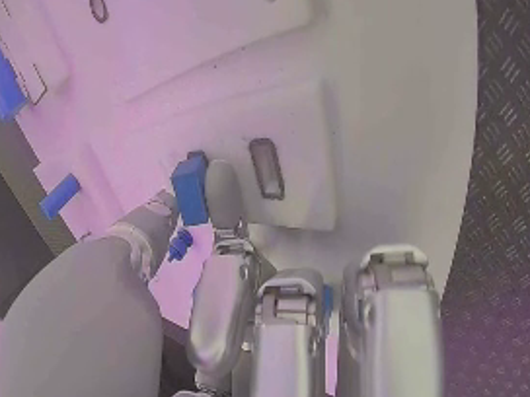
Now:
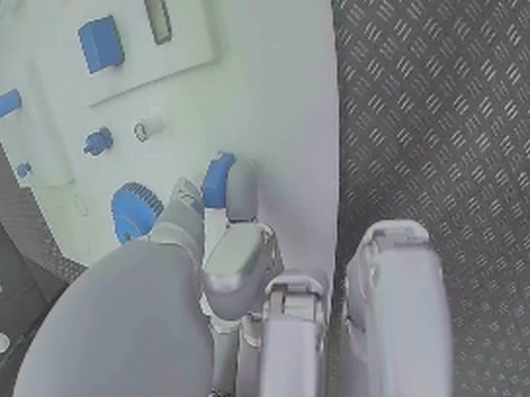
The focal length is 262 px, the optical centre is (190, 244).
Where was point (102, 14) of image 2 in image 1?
[188, 138]
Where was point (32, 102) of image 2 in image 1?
[95, 191]
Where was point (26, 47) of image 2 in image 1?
[79, 133]
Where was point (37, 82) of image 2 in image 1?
[99, 171]
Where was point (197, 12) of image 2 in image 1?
[321, 180]
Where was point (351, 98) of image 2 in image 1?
[456, 265]
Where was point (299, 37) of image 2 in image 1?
[423, 220]
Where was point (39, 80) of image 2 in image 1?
[101, 169]
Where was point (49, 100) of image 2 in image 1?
[115, 190]
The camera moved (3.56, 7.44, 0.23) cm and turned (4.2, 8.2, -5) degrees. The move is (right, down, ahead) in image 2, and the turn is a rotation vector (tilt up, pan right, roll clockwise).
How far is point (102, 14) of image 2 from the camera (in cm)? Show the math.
Match in image 1: (188, 138)
Lens distortion: too large to triangulate
Estimated depth ~ 12.7 cm
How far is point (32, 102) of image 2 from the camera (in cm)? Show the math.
Match in image 1: (95, 191)
Lens distortion: too large to triangulate
Estimated depth ~ 20.0 cm
